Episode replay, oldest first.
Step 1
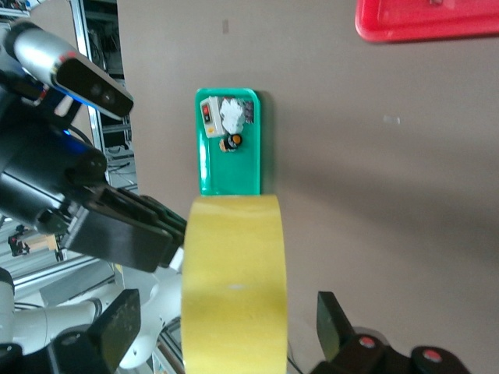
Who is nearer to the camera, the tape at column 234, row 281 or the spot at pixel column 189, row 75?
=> Should be the tape at column 234, row 281.
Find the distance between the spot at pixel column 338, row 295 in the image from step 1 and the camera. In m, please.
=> I'd say 0.668 metres.
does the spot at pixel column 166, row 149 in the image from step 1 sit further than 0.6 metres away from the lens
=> Yes
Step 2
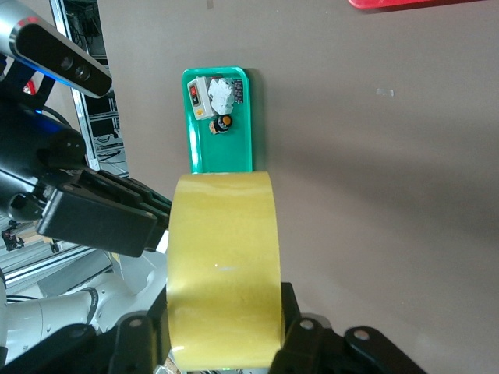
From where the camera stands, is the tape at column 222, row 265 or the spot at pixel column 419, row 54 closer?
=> Closer: the tape at column 222, row 265
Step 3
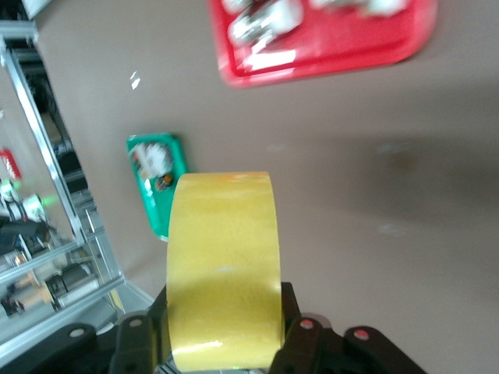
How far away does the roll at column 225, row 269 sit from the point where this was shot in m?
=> About 0.132 metres.
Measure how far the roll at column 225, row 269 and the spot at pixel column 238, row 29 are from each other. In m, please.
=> Around 0.441 metres.
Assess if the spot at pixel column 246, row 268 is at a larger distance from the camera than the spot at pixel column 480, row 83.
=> No
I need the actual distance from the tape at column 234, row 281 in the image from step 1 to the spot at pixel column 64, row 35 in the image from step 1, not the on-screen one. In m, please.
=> That's roughly 2.162 metres.
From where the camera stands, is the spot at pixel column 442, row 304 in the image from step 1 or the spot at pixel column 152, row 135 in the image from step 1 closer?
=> It's the spot at pixel column 442, row 304 in the image from step 1.
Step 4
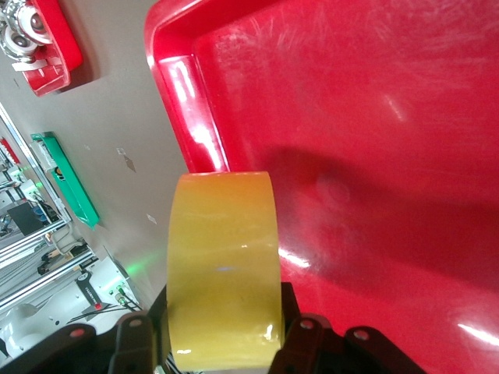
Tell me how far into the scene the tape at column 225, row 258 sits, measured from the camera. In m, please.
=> I'd say 0.135 metres.
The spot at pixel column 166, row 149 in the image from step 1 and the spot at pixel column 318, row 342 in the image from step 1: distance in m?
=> Somewhere around 0.813 metres.
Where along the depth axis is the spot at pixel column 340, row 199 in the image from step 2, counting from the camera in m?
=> The depth is 0.603 metres.
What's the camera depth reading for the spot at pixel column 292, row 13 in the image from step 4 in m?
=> Approximately 0.160 metres.
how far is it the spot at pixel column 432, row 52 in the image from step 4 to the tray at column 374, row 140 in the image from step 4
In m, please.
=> It's about 0.049 metres.
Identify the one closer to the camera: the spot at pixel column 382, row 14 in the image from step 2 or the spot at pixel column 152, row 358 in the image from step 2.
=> It looks like the spot at pixel column 152, row 358 in the image from step 2 is nearer.
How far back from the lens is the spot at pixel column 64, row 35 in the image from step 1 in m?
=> It's roughly 1.755 metres from the lens.
